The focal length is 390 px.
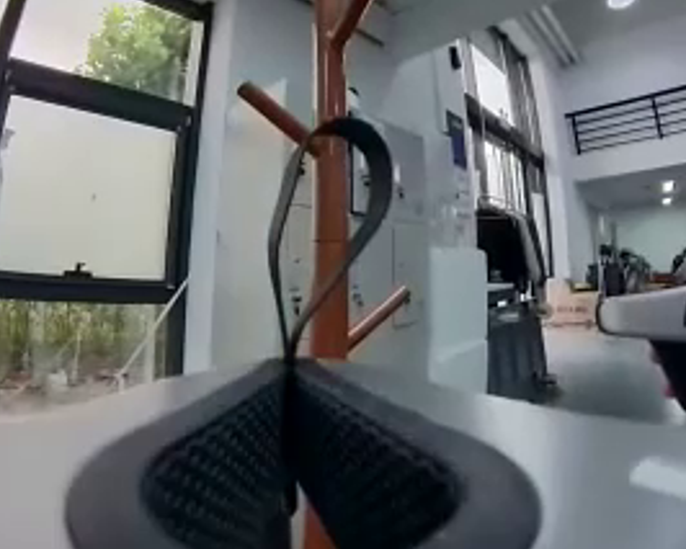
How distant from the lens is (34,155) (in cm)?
120.2

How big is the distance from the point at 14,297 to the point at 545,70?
852.9cm

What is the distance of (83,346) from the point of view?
148.2cm

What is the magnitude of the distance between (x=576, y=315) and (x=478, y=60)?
380.2cm

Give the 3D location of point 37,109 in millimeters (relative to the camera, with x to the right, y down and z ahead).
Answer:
(-1227, -605, 1173)

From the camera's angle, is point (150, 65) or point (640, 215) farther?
point (640, 215)

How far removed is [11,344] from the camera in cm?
125.7

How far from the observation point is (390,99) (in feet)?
8.312

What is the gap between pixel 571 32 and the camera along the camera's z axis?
6.565 m

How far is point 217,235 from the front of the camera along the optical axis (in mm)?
1516

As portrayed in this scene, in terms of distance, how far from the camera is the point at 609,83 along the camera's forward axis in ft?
21.139

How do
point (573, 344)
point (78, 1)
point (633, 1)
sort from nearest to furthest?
point (78, 1), point (573, 344), point (633, 1)

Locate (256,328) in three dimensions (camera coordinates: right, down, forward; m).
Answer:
(-0.287, 0.189, 1.317)

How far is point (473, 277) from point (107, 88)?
208.0 cm

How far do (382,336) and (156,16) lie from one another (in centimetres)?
189.5

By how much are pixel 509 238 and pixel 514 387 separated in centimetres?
144.5

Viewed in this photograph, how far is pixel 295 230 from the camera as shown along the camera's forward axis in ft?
4.196

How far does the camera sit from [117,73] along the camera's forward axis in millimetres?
1430

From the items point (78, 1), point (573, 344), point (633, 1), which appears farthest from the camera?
point (633, 1)

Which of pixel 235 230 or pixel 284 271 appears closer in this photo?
pixel 284 271

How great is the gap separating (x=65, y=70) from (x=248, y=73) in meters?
0.852

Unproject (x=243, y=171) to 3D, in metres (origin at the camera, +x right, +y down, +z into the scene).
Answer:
(-0.373, -0.382, 1.393)

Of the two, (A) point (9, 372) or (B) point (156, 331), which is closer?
(A) point (9, 372)
